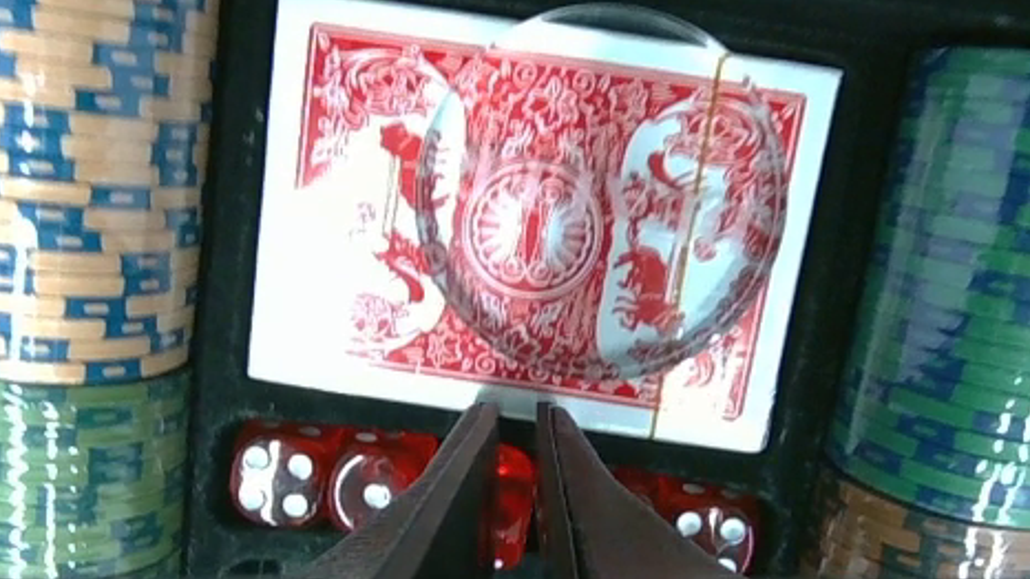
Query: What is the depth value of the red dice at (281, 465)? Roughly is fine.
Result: 15 cm
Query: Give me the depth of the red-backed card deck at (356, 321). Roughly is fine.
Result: 15 cm
